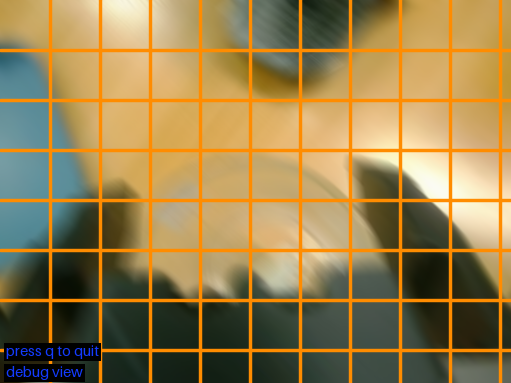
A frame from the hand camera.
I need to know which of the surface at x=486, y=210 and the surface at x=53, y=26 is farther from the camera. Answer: The surface at x=53, y=26
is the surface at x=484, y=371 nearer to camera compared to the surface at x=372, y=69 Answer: Yes
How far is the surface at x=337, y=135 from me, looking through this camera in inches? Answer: 9.2 inches
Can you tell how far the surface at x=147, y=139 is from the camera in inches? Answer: 9.7 inches
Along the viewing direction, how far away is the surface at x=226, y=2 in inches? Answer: 10.2 inches
